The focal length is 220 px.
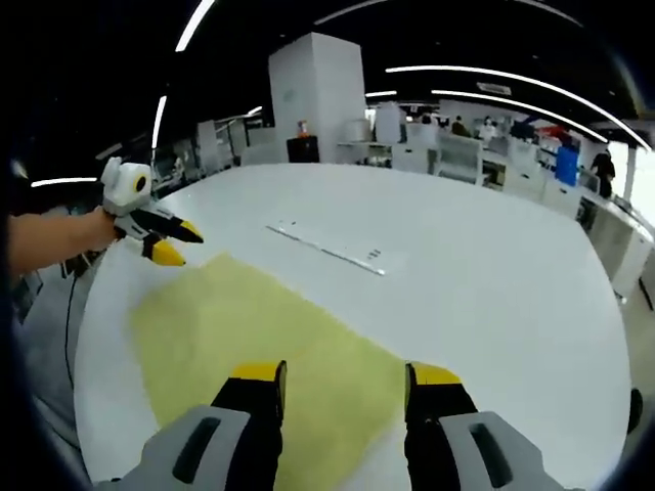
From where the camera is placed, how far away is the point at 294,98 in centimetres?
236.9

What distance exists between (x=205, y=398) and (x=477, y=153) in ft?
6.955

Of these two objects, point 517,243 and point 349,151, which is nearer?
point 517,243

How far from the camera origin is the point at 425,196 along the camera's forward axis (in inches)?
19.89

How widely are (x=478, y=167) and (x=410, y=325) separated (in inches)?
76.00

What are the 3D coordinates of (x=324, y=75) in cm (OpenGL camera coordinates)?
(-16.8, 242.2, -205.5)

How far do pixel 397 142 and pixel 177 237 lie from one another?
2.265 metres

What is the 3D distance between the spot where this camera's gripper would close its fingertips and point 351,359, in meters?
0.060

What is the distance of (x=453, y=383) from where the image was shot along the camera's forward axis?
7.3 cm

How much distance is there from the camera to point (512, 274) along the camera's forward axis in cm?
23.7

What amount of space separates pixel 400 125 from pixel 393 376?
2.368 m

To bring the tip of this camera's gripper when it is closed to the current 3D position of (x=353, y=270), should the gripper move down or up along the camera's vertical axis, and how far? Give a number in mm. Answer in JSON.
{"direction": "up", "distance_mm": 42}

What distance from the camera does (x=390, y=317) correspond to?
21.8 cm

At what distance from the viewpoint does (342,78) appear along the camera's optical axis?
7.296 ft

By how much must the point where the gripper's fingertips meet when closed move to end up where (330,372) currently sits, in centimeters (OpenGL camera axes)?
(-1.8, -4.0, -3.9)

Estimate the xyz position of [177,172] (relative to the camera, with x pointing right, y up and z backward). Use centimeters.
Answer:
(-392.5, 216.8, -391.6)

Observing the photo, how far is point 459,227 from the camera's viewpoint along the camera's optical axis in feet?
1.181

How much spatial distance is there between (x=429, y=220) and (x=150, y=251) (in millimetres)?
463

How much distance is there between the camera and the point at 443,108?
4.048 meters

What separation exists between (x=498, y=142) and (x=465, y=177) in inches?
89.13

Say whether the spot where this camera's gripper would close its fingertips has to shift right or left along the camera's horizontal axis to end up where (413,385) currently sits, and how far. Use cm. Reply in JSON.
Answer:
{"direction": "right", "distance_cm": 2.1}

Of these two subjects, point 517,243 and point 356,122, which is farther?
point 356,122

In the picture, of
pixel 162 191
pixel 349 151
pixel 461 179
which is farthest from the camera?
pixel 162 191

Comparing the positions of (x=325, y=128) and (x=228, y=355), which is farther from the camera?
(x=325, y=128)

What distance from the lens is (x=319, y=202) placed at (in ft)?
1.742

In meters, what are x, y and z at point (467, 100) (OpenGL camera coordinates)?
(3.282, 4.066, -3.634)

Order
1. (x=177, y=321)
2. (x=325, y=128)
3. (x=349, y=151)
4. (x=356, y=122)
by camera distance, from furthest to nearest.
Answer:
(x=349, y=151), (x=325, y=128), (x=356, y=122), (x=177, y=321)
